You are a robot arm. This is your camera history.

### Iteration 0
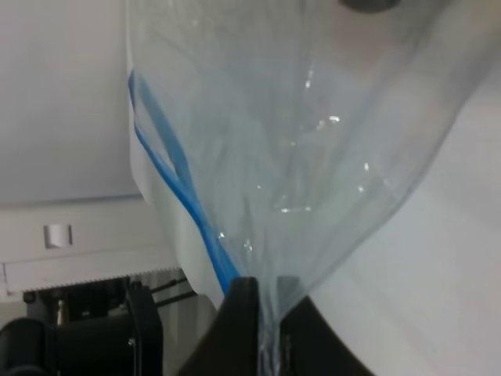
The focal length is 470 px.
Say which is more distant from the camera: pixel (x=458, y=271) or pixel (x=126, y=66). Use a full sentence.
As for pixel (x=458, y=271) and pixel (x=126, y=66), the farther away is pixel (x=126, y=66).
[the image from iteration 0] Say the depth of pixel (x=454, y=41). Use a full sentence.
Pixel (x=454, y=41) lies at roughly 18.2 centimetres from the camera.
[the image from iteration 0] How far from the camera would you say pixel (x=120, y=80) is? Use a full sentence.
Pixel (x=120, y=80) appears at a camera distance of 84.8 centimetres.

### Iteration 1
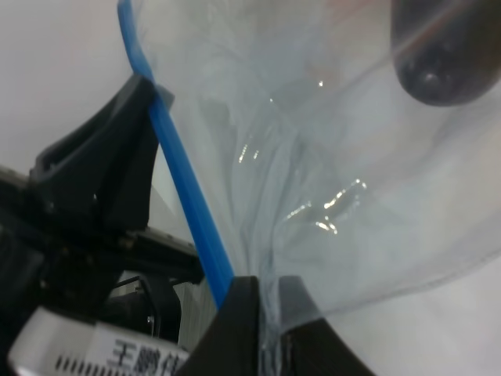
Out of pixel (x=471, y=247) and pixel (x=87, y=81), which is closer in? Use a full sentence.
Of pixel (x=471, y=247) and pixel (x=87, y=81), nearest the camera position is pixel (x=471, y=247).
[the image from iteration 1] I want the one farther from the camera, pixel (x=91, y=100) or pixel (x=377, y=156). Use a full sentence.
Of the two, pixel (x=91, y=100) and pixel (x=377, y=156), the farther is pixel (x=91, y=100).
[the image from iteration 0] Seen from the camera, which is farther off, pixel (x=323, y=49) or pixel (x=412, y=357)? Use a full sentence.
Comparing pixel (x=323, y=49) with pixel (x=412, y=357), the object at greater depth is pixel (x=323, y=49).
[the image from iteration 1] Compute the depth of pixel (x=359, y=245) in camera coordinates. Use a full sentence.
The scene depth at pixel (x=359, y=245) is 27.5 centimetres.
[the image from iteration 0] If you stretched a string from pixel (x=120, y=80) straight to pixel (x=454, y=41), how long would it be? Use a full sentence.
Measured in 3D, the distance from pixel (x=120, y=80) to pixel (x=454, y=41) is 74.7 centimetres.
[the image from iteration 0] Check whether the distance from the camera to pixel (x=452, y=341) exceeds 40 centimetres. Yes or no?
no
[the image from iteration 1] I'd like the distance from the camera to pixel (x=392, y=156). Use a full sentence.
The camera sees pixel (x=392, y=156) at a depth of 27.8 centimetres.
